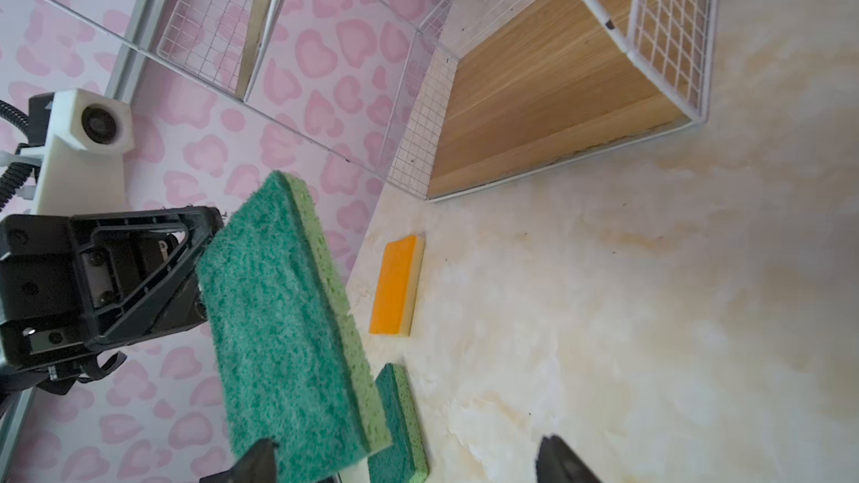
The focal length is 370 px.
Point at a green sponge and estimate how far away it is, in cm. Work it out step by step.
Location: (298, 386)
Edge pixels: (237, 211), (324, 477)
Span in the image = √((324 − 237)² + (477 − 211)²) = 280 px
True span ≈ 10.5 cm
Distance from the camera = focal length × true span / span in the image = 370 × 10.5 / 280 = 13.9 cm
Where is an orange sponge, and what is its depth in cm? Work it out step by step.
Location: (402, 261)
Edge pixels: (388, 334), (405, 237)
Span in the image = √((405 − 388)² + (334 − 237)²) = 98 px
True span ≈ 11.4 cm
Distance from the camera = focal length × true span / span in the image = 370 × 11.4 / 98 = 43.0 cm
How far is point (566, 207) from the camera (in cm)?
29.7
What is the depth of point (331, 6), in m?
0.632
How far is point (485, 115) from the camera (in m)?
0.415
